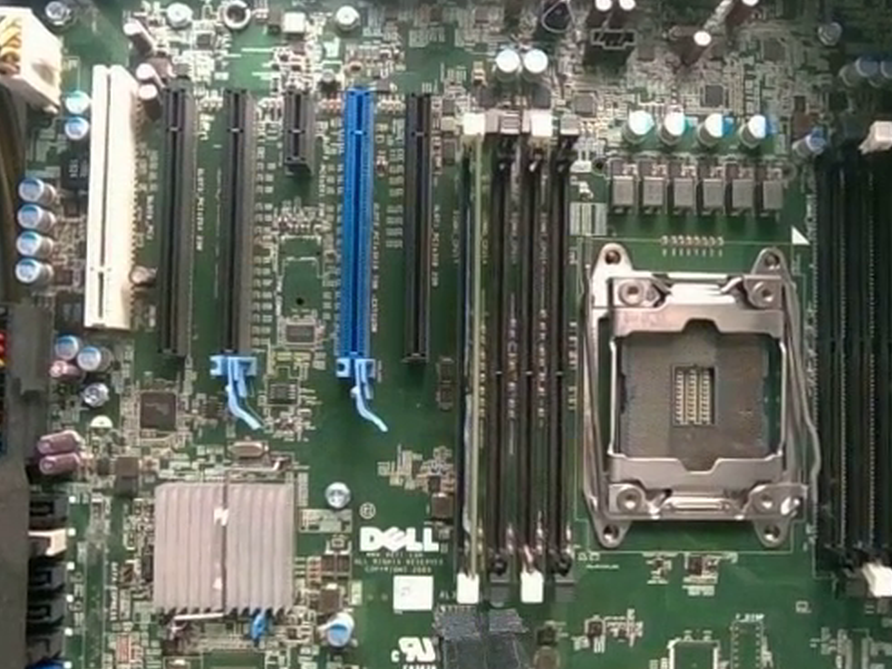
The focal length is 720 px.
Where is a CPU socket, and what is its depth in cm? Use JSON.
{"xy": [693, 368], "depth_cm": 24.8}
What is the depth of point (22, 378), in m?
0.225
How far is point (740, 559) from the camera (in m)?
0.248
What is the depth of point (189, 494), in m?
0.236
